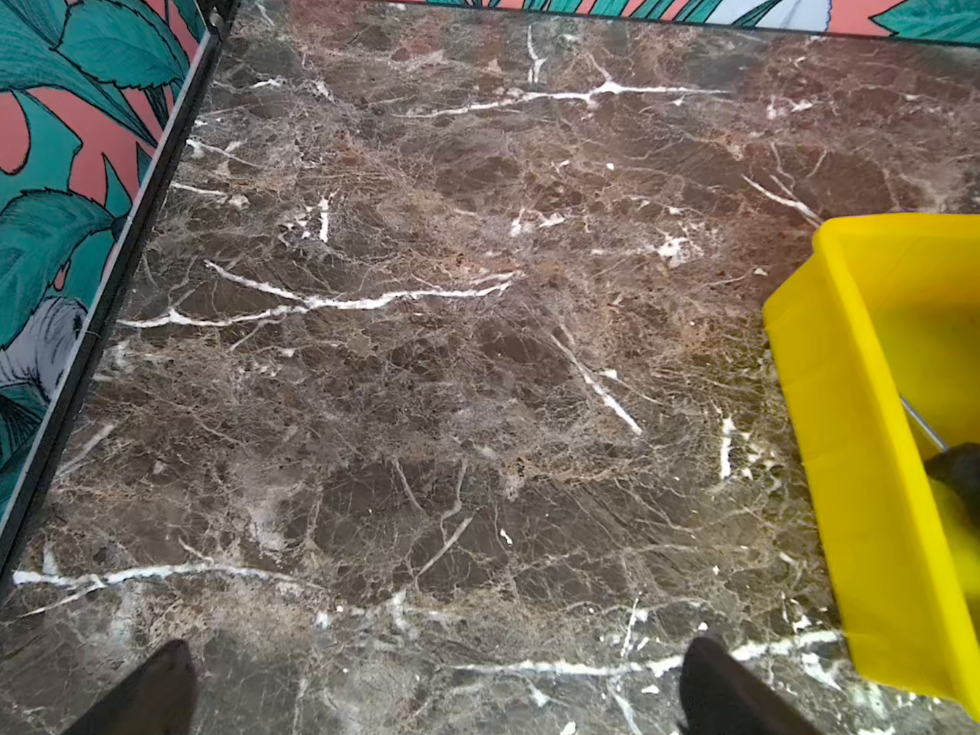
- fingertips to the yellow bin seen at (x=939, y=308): 43 cm
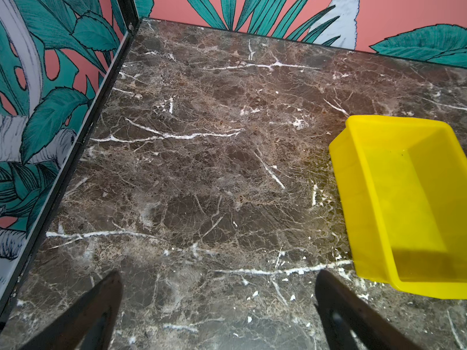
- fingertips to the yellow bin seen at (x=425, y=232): 42 cm
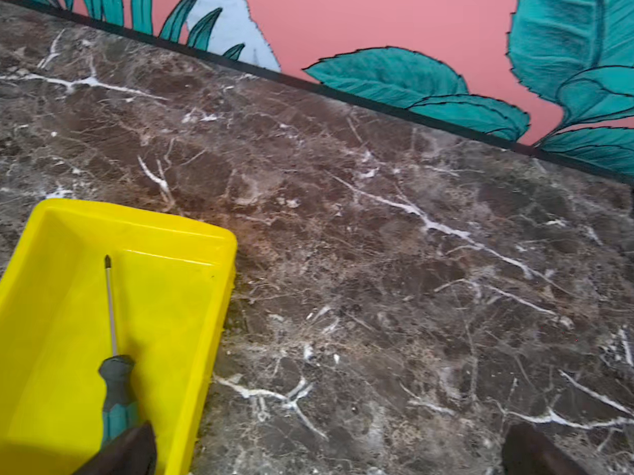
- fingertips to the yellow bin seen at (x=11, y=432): 35 cm
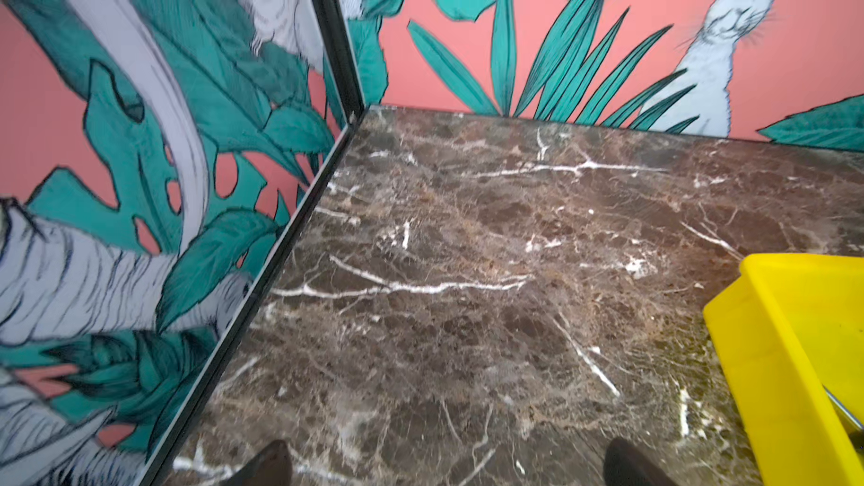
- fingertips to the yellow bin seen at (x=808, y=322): 41 cm
